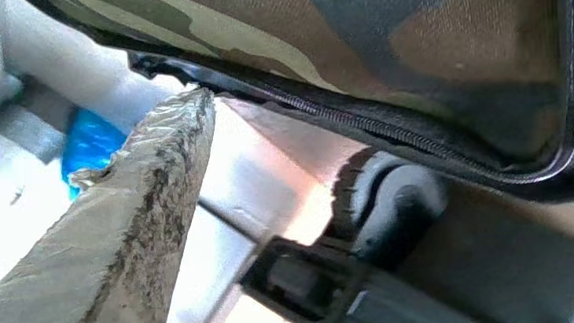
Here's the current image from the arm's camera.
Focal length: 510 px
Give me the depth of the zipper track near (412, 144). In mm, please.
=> The zipper track near (412, 144) sits about 202 millimeters away.
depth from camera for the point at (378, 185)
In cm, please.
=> The point at (378, 185) sits about 58.7 centimeters away.
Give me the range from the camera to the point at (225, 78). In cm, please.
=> I'd say 25.8 centimeters.
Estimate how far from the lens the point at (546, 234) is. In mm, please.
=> It's roughly 485 millimeters from the lens.
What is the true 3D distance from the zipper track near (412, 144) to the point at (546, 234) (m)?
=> Roughly 0.364 meters.
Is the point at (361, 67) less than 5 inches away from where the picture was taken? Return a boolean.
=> false
